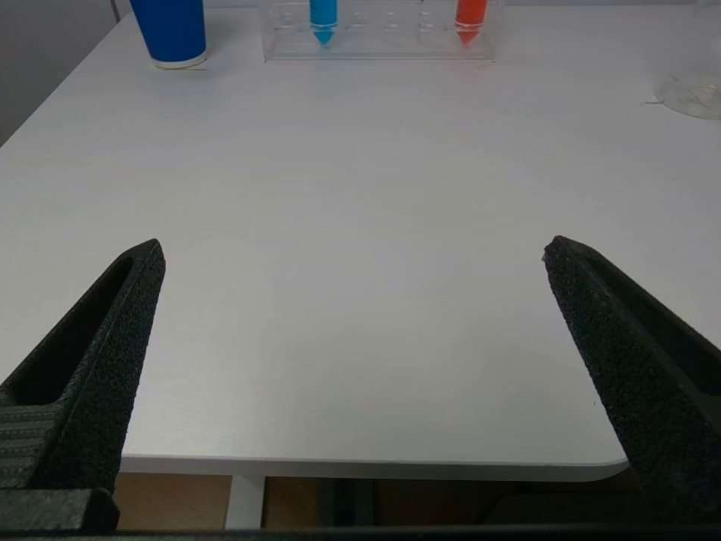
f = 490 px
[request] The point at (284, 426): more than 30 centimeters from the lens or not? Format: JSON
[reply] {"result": false}
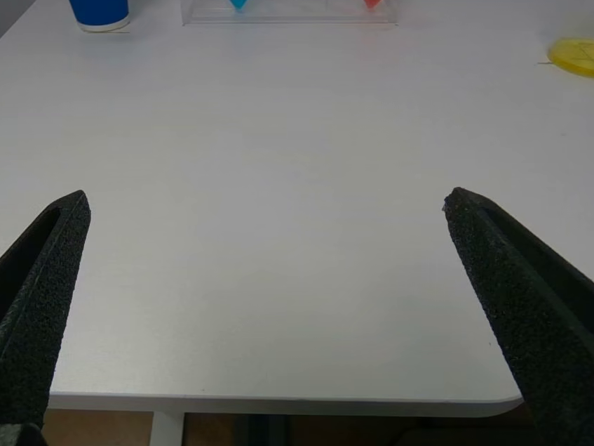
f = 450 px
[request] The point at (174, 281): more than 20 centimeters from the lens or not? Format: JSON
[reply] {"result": true}
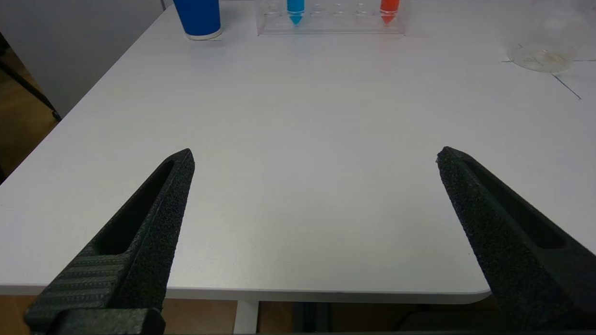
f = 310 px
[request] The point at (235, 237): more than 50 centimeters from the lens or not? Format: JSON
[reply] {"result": false}
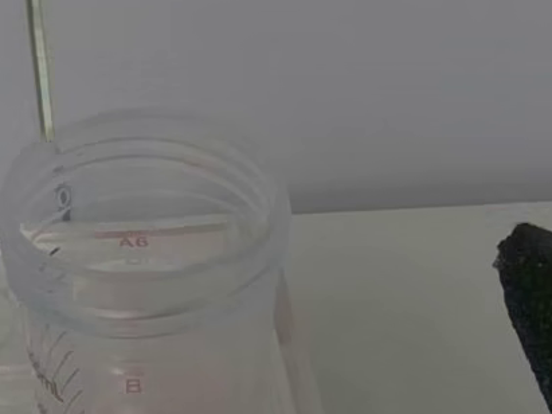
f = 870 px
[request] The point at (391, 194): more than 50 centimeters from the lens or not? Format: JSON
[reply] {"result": false}
